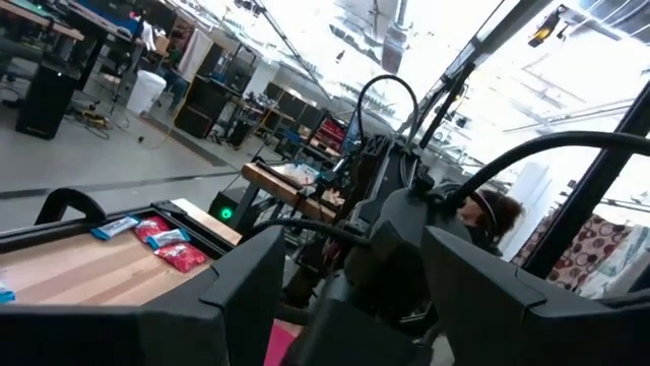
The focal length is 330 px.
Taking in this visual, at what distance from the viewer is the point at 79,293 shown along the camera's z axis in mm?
442

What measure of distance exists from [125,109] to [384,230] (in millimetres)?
5498

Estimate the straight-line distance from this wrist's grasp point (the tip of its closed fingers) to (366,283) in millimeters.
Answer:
98

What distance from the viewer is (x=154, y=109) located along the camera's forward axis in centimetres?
528.2

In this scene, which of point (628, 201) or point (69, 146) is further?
point (628, 201)

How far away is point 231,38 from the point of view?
208.12 inches

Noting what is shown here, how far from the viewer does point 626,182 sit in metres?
3.411

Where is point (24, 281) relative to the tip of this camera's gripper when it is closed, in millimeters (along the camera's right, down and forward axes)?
(-395, 103, 306)

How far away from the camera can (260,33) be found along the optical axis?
520.1cm

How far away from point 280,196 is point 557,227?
1.329m

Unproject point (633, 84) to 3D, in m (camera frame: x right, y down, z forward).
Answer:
(2.799, -0.920, 2.978)

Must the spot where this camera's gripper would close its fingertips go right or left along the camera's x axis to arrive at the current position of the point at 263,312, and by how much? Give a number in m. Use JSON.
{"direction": "left", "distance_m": 0.026}

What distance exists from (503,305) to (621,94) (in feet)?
14.221

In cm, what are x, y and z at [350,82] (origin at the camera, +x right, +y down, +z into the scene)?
(36.4, -156.9, 502.5)

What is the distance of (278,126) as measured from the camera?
17.978 feet

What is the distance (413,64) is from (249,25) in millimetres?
2660

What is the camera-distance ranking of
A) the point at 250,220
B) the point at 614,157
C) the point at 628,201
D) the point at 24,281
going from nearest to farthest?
1. the point at 24,281
2. the point at 614,157
3. the point at 250,220
4. the point at 628,201

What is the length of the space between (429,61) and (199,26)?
11.503ft

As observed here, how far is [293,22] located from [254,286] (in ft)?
18.529

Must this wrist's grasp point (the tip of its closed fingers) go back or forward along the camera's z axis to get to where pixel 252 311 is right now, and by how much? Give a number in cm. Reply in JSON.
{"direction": "back", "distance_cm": 3.7}

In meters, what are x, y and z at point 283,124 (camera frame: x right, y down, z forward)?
(-0.714, -1.010, 5.451)

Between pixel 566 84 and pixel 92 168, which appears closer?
pixel 92 168

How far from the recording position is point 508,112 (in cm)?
453.8

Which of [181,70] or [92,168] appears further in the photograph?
[181,70]

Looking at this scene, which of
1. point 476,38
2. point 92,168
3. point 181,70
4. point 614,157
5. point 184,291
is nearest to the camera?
point 184,291

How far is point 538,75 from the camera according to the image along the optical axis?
3.675m

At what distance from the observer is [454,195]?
0.708 feet
